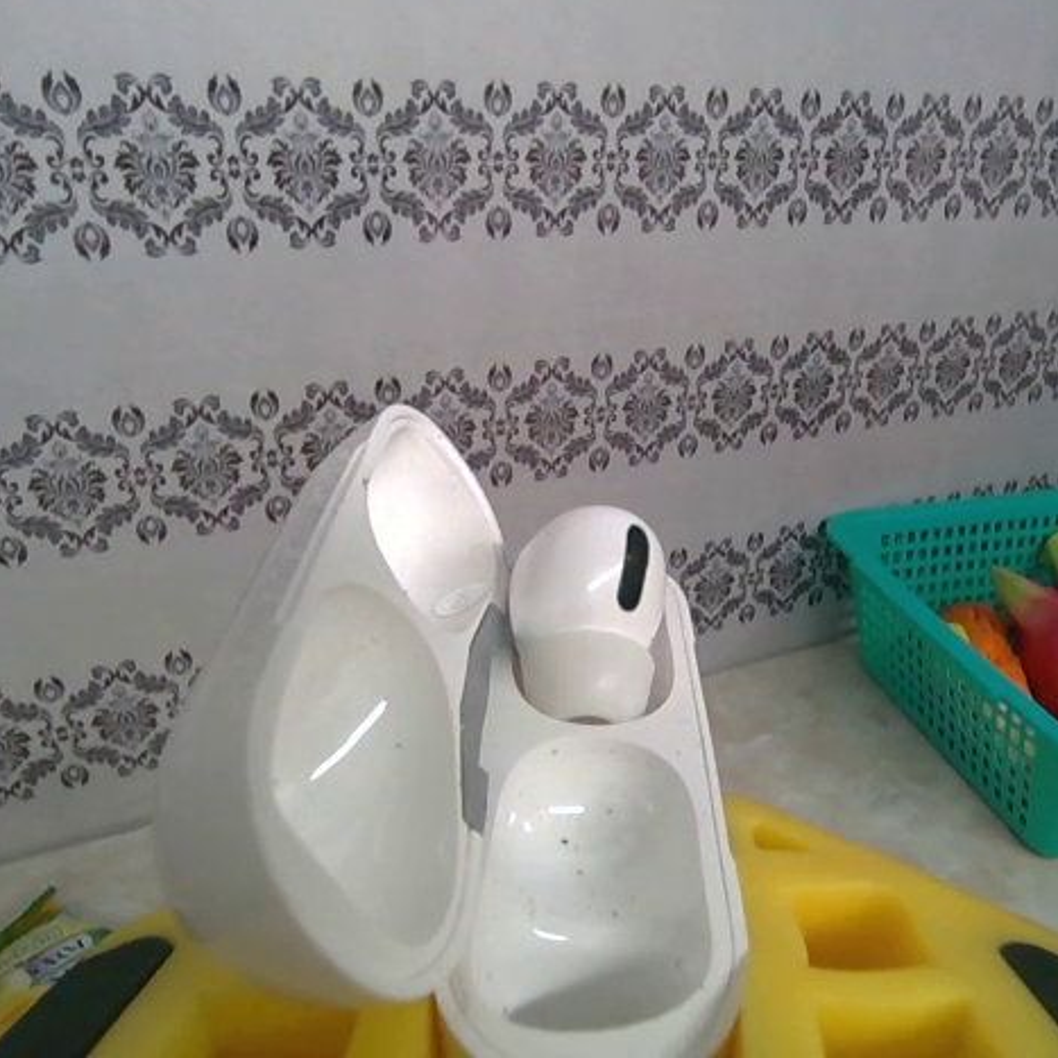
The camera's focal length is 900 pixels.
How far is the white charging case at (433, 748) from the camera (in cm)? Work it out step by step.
Physical size ≈ 4.0 cm
Endpoints: (227, 636), (742, 917)
Size in the image = √((742 - 227)² + (917 - 636)²) = 587 px
Distance = focal length × physical size / size in the image = 900 × 4.0 / 587 = 6.1 cm
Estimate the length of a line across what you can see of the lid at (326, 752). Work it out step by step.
Physical size ≈ 4.6 cm
Endpoints: (296, 993), (367, 425)
Size in the image = √((367 - 296)² + (993 - 425)²) = 572 px
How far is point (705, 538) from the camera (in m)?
0.579
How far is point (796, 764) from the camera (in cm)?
54.6
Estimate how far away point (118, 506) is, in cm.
41.7
